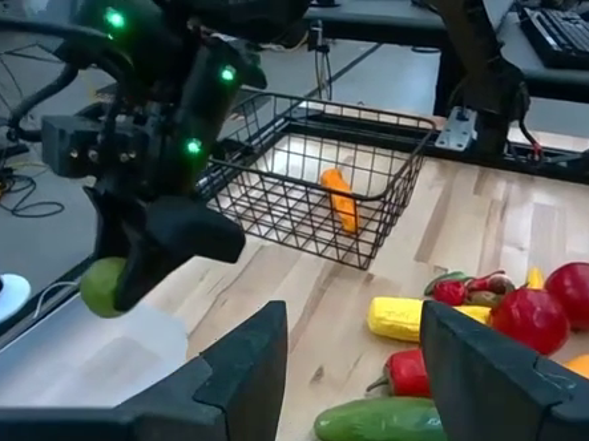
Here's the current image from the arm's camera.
(1) Would a rightward sideways sweep of the gripper, in the camera's view, be the direction that could clip the green lime?
Solution: No.
(2) Holding the green lime still, which way must the gripper be shifted, right or left as the camera sees it, to end up at the green lime?
Solution: Left.
(3) After mirroring the image top-to-bottom, which would appear higher, the long red pepper @ 406,373 or the green lime?
Solution: The long red pepper.
(4) Cutting away the image from the bottom up, is the green lime gone before the long red pepper @ 406,373?
Solution: No.
